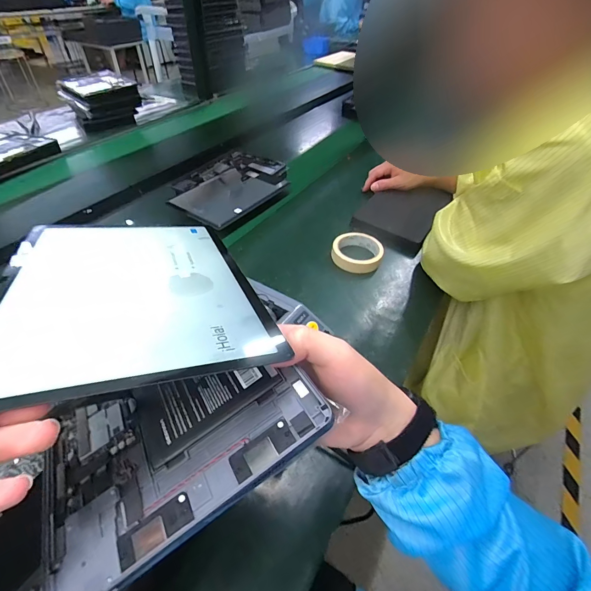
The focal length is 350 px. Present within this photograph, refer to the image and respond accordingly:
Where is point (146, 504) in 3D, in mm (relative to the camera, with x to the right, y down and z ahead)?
(-82, 115, 192)

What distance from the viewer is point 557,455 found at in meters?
1.114

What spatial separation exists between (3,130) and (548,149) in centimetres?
143.4

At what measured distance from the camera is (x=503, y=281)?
1.575 feet

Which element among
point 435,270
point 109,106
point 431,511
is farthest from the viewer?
point 109,106

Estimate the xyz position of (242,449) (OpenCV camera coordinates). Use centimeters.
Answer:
(-3.0, 8.6, 19.6)

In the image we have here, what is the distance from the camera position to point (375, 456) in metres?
0.251

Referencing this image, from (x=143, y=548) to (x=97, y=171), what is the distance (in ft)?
3.624

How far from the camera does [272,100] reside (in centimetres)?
150.4

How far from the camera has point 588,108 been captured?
0.393 meters

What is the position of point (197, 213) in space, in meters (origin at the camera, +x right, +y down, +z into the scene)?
(-0.200, -0.167, 0.712)

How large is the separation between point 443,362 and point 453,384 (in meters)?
0.050

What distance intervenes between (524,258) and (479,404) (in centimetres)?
39.3

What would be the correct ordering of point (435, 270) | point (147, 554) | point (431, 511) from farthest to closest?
point (435, 270)
point (431, 511)
point (147, 554)

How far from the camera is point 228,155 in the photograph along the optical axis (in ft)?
3.117

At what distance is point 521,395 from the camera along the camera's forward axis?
73.2cm

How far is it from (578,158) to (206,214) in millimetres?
588

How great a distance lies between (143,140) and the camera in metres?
1.141

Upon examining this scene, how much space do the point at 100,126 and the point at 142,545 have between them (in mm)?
1248

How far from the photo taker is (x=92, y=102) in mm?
1050

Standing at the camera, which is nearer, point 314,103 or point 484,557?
point 484,557

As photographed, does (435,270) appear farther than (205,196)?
No

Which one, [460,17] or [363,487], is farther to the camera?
[460,17]
